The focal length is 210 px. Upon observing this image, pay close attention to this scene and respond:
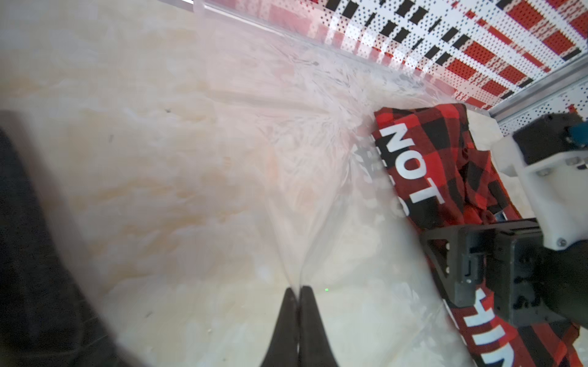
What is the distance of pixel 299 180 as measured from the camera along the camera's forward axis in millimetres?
216

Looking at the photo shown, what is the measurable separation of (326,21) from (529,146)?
0.305 metres

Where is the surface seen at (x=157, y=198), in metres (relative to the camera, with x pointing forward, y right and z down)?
(0.160, -0.108, 0.012)

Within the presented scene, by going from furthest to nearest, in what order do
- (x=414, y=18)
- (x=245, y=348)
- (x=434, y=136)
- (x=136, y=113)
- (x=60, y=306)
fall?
(x=414, y=18)
(x=434, y=136)
(x=136, y=113)
(x=245, y=348)
(x=60, y=306)

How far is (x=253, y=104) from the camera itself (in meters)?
0.226

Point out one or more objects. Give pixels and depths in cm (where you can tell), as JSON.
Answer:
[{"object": "film", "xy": [287, 190]}, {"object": "shirt", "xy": [423, 165], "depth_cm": 24.7}]

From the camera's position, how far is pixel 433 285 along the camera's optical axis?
23.8cm

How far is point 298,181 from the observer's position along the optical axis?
21.5 centimetres

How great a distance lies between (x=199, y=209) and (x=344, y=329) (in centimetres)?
15.9

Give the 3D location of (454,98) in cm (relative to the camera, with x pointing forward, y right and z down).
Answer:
(46.3, 35.8, -17.4)

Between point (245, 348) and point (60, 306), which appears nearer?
point (60, 306)

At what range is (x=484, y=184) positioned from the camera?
278 millimetres

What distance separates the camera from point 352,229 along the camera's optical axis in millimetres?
220

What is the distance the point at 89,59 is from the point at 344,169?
0.849 feet

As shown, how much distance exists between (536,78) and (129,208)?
29.35 inches

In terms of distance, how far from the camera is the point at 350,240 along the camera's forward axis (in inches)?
8.47

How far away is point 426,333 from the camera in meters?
0.213

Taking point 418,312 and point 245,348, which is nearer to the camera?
point 245,348
